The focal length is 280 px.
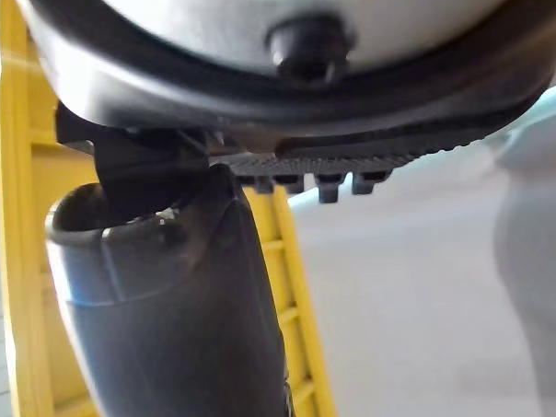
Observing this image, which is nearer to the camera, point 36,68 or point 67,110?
point 67,110

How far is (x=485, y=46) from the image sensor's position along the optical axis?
5.2 centimetres

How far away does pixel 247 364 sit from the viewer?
0.197ft

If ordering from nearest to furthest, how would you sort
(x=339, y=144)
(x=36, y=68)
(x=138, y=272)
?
1. (x=138, y=272)
2. (x=339, y=144)
3. (x=36, y=68)

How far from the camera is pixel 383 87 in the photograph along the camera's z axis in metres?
0.057

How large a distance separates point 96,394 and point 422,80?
0.097 m

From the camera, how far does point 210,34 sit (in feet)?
0.155

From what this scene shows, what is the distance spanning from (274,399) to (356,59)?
80mm

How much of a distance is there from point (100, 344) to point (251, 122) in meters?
0.057

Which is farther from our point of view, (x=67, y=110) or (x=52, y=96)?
(x=52, y=96)

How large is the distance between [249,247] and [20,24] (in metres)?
0.177

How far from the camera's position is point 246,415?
6.6cm

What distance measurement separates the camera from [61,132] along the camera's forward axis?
0.214 ft

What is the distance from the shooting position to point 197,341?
53mm

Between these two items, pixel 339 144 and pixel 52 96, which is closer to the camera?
pixel 339 144

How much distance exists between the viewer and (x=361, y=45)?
0.050 m

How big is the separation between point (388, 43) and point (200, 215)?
4.8 centimetres

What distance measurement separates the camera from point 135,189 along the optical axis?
63 mm

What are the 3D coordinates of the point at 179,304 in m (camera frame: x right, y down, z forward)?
(-0.018, 0.018, 0.051)

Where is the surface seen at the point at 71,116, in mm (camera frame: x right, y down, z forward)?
(-47, -21, 65)

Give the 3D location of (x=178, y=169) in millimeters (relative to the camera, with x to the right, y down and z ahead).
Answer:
(-23, -9, 65)

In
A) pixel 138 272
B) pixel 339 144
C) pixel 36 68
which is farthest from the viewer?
pixel 36 68

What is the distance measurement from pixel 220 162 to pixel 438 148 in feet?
0.189
